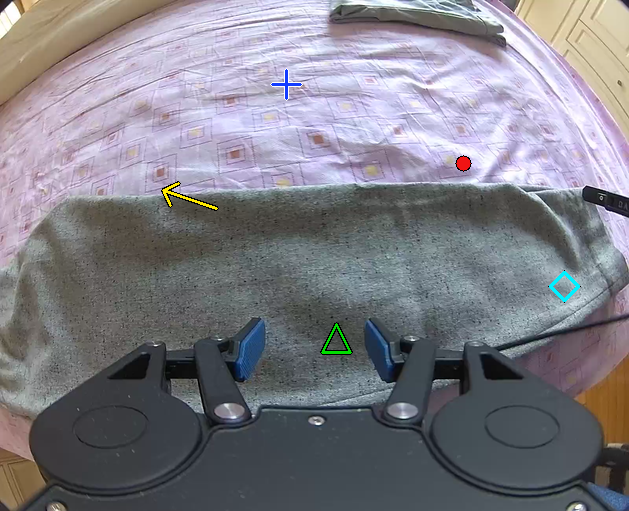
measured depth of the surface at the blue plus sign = 29 centimeters.
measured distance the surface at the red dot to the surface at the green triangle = 20 centimeters.
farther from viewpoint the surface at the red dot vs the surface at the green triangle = The surface at the red dot.
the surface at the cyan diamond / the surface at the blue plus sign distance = 36 centimeters.
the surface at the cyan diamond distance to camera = 21 centimeters.
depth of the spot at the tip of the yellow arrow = 25 centimeters.
